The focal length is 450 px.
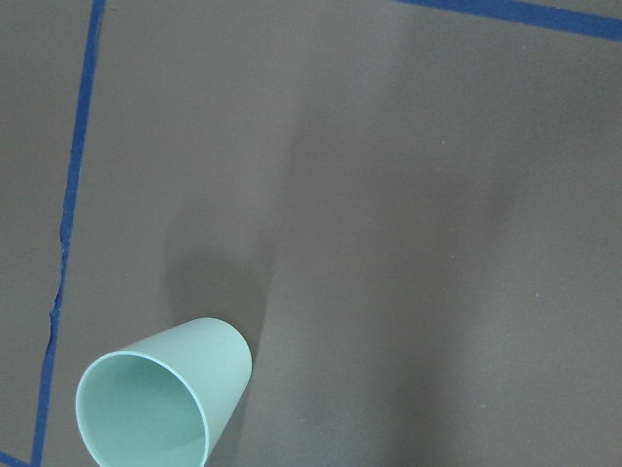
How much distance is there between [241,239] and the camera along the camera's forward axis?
28.6 centimetres

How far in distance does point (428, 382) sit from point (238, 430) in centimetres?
13.3

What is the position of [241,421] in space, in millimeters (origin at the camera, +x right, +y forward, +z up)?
(-47, 305, -129)

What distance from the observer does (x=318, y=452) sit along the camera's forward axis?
0.963 ft

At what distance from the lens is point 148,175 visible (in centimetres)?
29.7

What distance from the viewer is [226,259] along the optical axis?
0.954 feet

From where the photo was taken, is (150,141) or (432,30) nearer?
(432,30)

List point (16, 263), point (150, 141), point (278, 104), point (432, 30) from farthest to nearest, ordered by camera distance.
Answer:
point (16, 263)
point (150, 141)
point (278, 104)
point (432, 30)

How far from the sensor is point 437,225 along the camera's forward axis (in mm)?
255

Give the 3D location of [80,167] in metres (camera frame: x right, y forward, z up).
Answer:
(-0.159, 0.309, 0.044)

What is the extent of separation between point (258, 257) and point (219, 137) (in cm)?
7.9

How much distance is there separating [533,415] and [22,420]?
373 mm

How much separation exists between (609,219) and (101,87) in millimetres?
314

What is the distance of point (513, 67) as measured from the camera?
23.4cm

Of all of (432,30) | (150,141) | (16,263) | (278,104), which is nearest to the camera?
(432,30)

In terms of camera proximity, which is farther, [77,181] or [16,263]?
[16,263]

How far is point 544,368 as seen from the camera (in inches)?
9.90

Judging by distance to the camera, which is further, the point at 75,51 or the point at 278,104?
the point at 75,51

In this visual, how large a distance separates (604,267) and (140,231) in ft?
0.919

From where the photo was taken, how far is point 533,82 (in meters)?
0.233

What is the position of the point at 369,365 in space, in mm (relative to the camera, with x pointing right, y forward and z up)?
(36, 277, -82)

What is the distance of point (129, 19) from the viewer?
0.285 metres

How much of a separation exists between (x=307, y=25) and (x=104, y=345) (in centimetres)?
25.8
